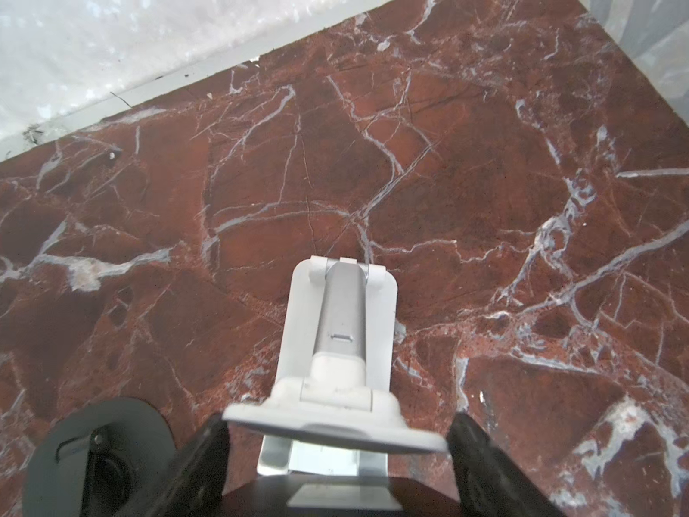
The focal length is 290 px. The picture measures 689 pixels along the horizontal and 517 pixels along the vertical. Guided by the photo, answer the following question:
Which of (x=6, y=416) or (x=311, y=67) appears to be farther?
(x=311, y=67)

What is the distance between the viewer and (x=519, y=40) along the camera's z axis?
0.246 meters

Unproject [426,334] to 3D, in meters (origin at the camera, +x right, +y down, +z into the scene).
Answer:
(0.051, 0.045, 0.184)

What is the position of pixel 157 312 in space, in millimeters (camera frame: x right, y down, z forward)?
(-118, 32, 179)

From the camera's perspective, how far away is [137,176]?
200 millimetres

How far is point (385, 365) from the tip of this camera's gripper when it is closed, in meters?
0.082

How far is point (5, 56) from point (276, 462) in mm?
296

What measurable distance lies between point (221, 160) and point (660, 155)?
0.324 meters

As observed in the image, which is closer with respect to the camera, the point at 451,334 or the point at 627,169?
the point at 451,334

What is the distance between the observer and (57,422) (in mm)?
161

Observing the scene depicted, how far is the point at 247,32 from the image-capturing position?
250mm

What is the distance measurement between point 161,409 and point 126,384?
26mm

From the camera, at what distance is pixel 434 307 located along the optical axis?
18.9 centimetres

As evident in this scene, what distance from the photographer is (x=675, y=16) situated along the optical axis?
10.17 inches

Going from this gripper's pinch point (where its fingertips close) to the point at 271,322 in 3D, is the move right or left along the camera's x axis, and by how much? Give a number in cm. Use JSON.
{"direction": "left", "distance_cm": 4.2}

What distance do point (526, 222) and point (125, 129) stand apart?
0.964 ft

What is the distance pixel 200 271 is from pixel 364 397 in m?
0.140

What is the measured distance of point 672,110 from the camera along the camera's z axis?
236 mm

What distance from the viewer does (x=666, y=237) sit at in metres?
0.209

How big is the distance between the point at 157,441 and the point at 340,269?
139 millimetres

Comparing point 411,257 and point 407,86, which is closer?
point 411,257

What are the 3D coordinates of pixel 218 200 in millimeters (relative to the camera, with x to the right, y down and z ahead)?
(-88, -37, 199)

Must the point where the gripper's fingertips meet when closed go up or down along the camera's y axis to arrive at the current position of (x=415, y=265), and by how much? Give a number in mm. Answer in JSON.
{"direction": "up", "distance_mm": 47}

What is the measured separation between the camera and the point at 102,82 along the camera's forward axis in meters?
0.225

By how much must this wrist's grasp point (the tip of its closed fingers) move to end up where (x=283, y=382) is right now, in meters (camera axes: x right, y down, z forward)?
(-0.017, -0.011, 0.005)
